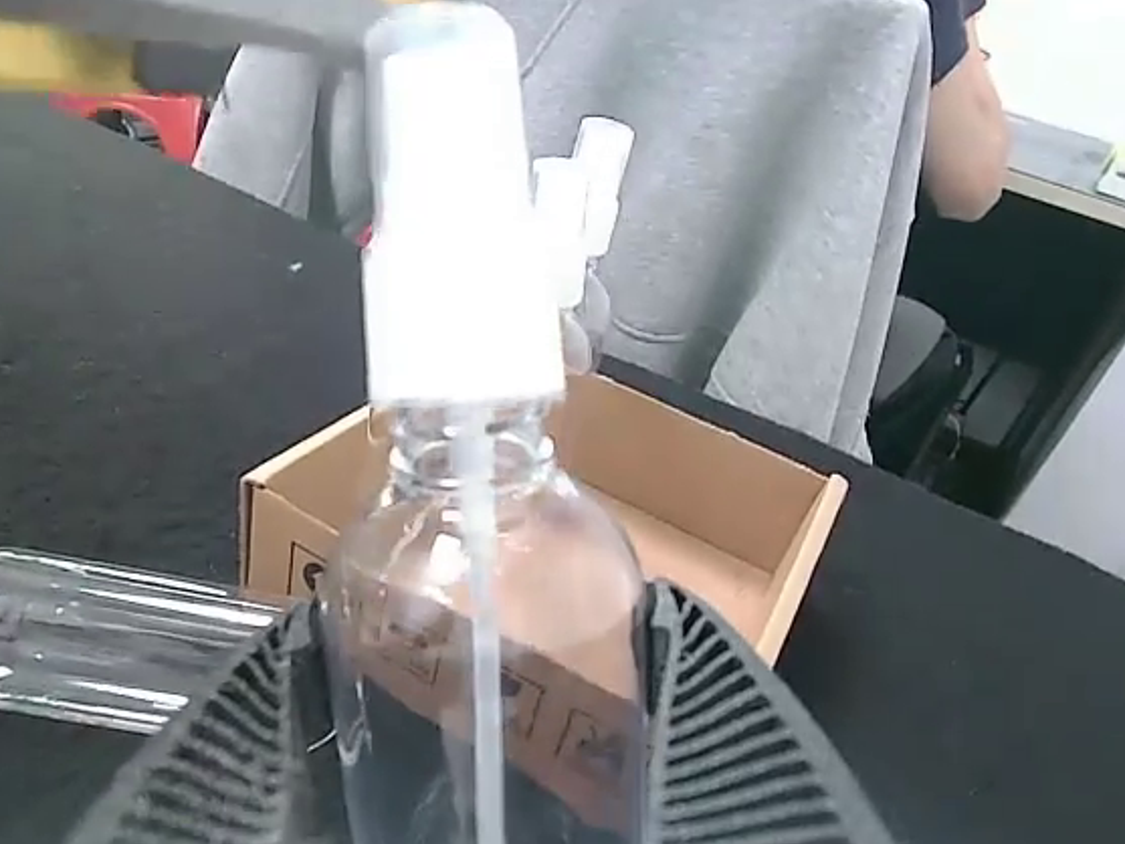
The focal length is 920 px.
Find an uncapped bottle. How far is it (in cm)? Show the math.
Location: (73, 635)
Edge pixels: (54, 720), (82, 561)
Size in pixels = sqrt((82 - 54)^2 + (720 - 561)^2) = 161 px
Physical size ≈ 4.1 cm
Distance from the camera = focal length * physical size / size in pixels = 920 * 4.1 / 161 = 23.4 cm
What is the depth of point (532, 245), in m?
0.111
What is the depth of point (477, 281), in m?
0.106
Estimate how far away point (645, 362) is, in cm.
73.6
